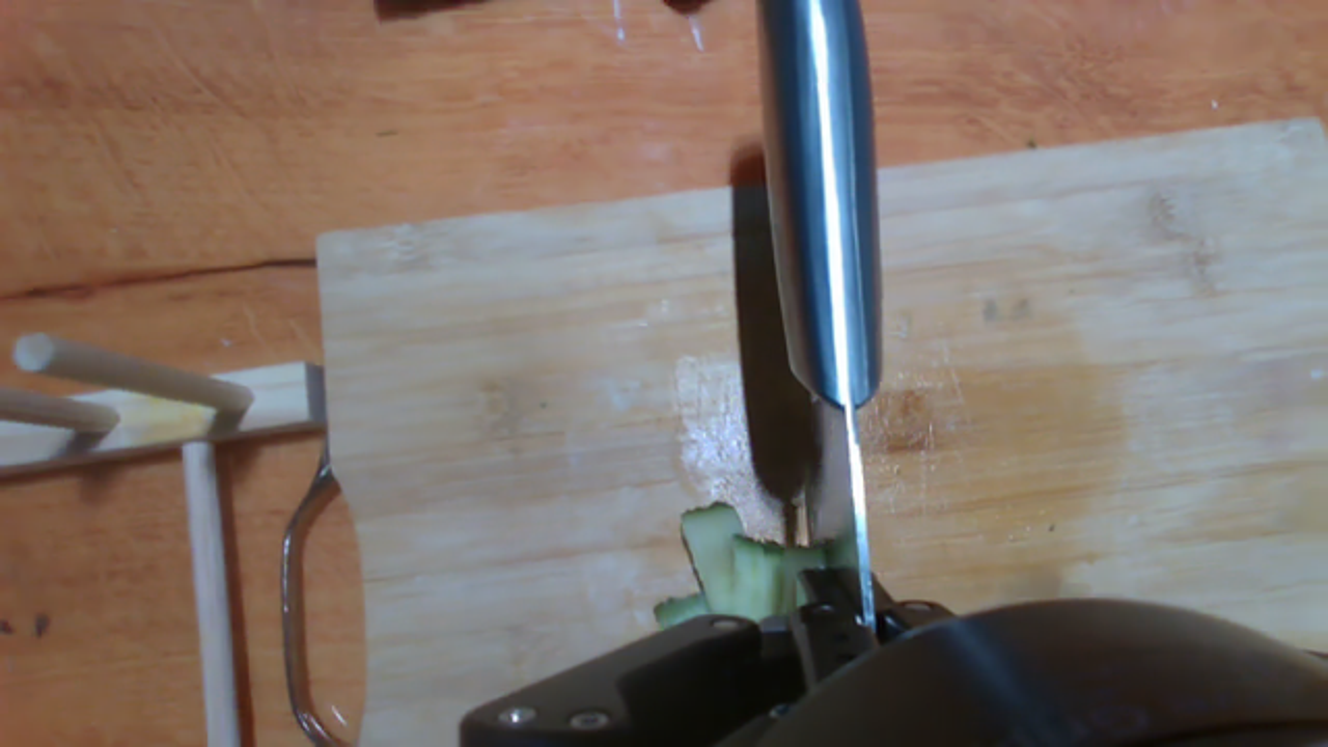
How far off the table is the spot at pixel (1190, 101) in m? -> Measured up from the table, the spot at pixel (1190, 101) is at 0.00 m.
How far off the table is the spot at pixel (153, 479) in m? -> Relative to the table, the height of the spot at pixel (153, 479) is 0.00 m.
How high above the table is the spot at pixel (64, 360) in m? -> The spot at pixel (64, 360) is 0.11 m above the table.
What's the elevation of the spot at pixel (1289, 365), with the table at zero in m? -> The spot at pixel (1289, 365) is 0.02 m above the table.
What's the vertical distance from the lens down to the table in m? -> The lens's height over the table is 0.31 m.
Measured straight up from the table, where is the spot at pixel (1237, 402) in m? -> The spot at pixel (1237, 402) is 0.02 m above the table.
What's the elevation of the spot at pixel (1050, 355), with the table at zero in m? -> The spot at pixel (1050, 355) is 0.02 m above the table.
